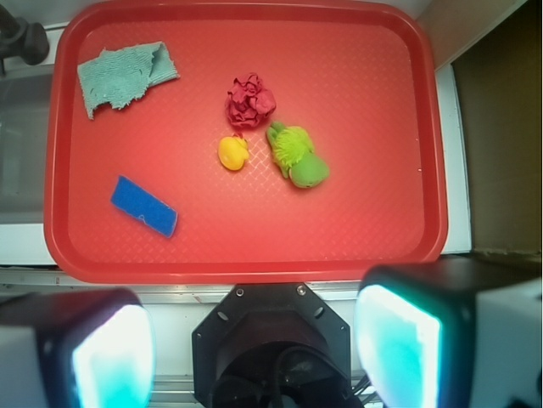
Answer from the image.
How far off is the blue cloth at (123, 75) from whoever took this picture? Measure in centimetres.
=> 28.0 cm.
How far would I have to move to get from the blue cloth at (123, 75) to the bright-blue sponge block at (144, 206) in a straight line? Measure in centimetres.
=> 14.0 cm.
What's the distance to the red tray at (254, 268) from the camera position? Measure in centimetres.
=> 27.6 cm.
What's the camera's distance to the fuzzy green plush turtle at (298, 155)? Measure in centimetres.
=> 26.2 cm.
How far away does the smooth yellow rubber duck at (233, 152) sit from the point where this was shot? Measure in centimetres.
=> 26.8 cm.
